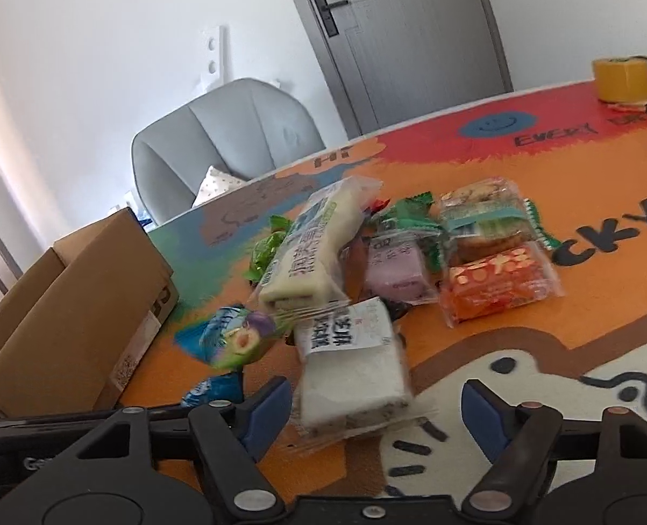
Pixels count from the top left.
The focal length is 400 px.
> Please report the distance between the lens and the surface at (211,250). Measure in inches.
Approximately 17.1 inches.
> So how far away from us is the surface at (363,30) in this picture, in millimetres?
Its depth is about 1668 millimetres.
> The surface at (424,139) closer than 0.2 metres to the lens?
No.
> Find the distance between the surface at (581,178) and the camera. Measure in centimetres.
I'd estimate 26.5 centimetres.
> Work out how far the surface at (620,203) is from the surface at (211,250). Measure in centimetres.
That's roughly 39.2 centimetres.
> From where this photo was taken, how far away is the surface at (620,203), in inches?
Depth: 8.7 inches.
